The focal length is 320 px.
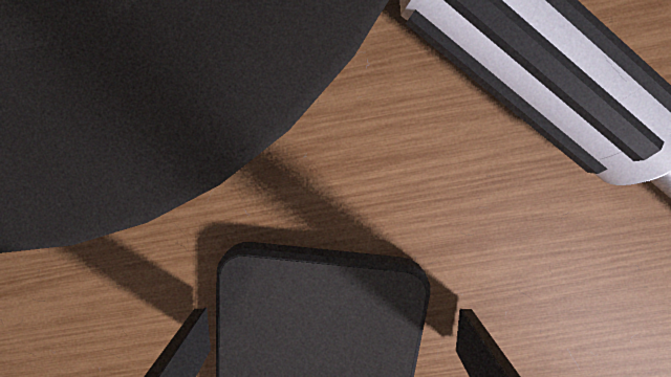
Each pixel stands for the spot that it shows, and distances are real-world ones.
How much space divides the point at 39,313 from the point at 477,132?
0.543 ft

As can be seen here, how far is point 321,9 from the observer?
0.070 meters

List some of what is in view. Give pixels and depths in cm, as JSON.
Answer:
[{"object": "screwdriver", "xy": [560, 80], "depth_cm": 6.9}]

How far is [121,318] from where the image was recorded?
116 mm

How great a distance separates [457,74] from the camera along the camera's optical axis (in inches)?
3.62

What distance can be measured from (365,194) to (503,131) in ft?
0.150

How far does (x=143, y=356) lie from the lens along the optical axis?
12.0 cm

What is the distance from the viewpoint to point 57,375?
0.123 metres

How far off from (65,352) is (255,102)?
0.413ft

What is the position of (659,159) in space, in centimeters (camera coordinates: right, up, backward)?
(7.5, 0.7, -7.4)

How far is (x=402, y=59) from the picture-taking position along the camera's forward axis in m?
0.091

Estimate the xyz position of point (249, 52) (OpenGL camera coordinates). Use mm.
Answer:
(-21, 33, -76)

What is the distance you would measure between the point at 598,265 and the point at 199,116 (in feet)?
0.433

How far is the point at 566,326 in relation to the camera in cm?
11.2

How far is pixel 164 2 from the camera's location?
0.274 feet
